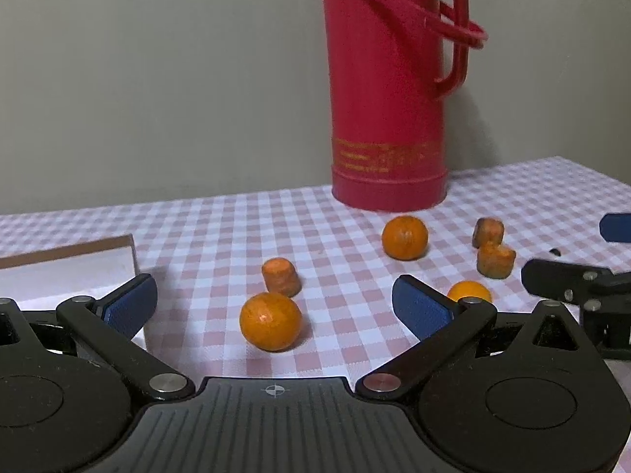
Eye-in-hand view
How wide must the gripper open to fit around the orange @ <271, 320>? [cm] 3.8 centimetres
